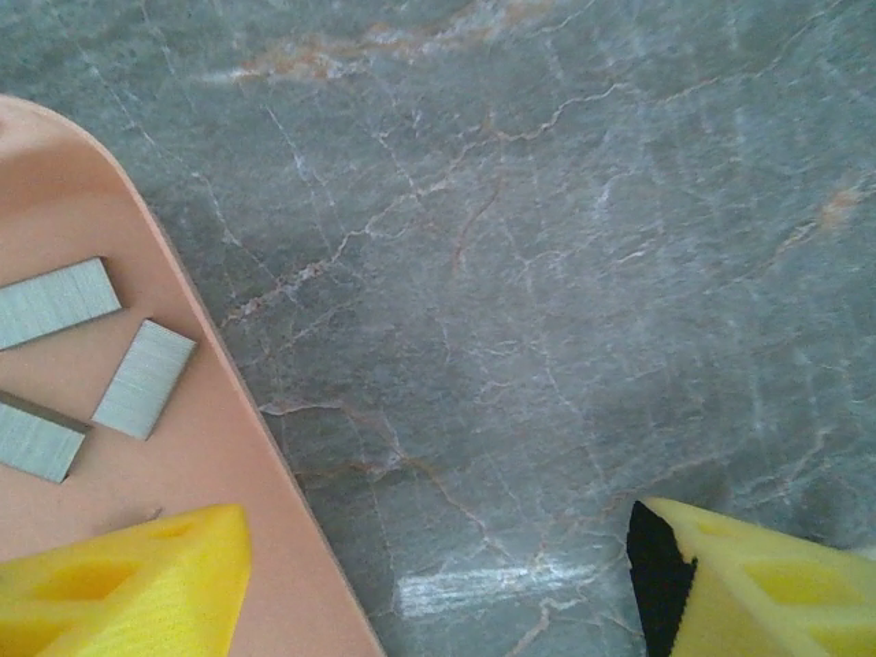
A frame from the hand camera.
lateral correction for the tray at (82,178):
Left.
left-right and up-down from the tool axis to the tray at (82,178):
7.9 centimetres left, 5.1 centimetres up.
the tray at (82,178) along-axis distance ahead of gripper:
5.0 centimetres.
